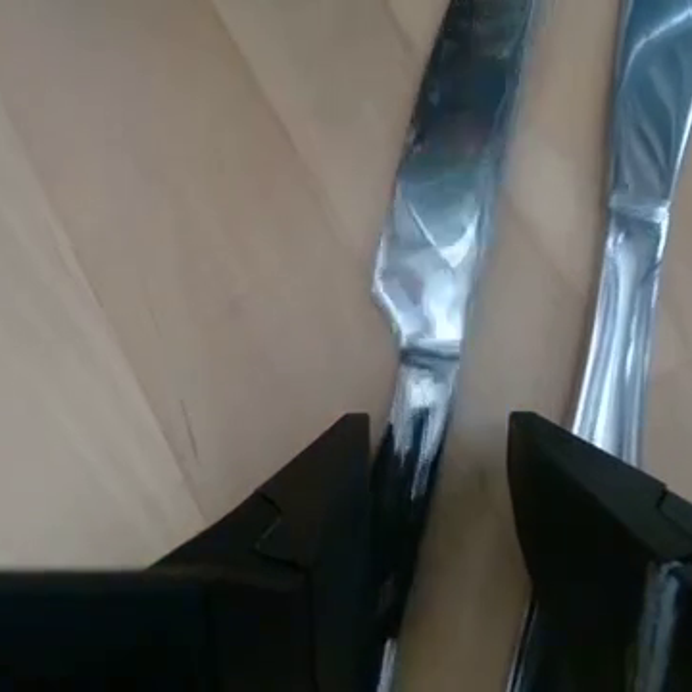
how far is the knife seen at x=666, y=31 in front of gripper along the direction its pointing 5.0 cm
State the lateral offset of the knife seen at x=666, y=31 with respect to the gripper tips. 5.0 cm to the right
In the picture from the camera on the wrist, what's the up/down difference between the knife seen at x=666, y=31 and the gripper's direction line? 7.2 cm up
